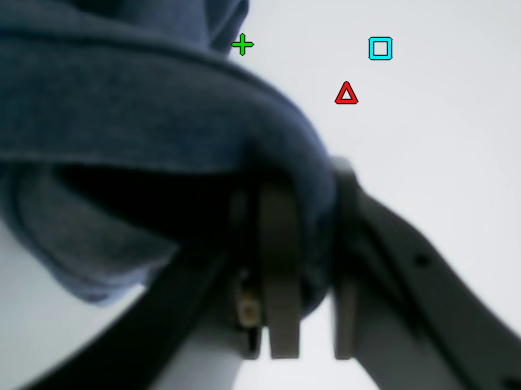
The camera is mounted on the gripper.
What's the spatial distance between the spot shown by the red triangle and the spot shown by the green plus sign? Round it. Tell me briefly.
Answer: Approximately 3 inches.
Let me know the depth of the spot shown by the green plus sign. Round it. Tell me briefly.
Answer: Somewhere near 10 inches.
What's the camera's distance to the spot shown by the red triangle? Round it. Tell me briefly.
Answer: About 11 inches from the camera.
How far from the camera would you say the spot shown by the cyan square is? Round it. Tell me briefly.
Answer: That's 12 inches.
